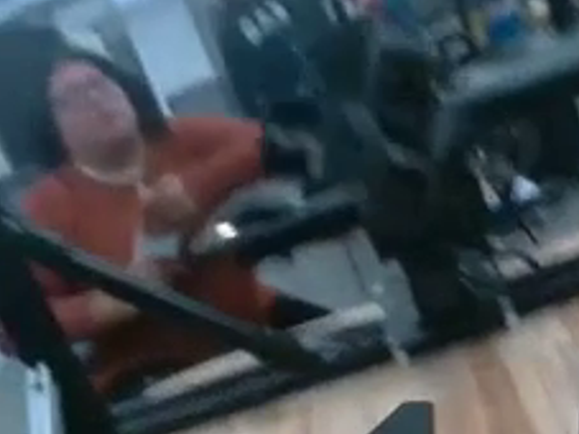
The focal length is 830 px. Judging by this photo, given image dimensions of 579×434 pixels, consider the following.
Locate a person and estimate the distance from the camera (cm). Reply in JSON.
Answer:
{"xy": [126, 192], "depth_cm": 167.4}

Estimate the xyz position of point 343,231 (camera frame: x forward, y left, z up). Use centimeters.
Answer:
(119.6, -8.1, -2.2)

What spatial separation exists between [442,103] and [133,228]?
112.2cm

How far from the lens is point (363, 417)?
0.676 metres

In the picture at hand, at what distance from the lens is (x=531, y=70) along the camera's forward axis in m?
1.244

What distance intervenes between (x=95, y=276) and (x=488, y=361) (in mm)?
350

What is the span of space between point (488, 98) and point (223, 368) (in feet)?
2.139

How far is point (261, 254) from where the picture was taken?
126.7 centimetres

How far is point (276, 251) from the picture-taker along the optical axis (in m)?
1.255

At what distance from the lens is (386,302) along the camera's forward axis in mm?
830

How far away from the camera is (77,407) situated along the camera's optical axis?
0.790 metres

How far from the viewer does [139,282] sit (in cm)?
75.8

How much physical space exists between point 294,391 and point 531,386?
25.1 cm

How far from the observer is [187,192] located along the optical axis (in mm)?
1633

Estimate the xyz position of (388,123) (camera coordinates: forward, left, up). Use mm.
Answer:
(602, -74, 66)
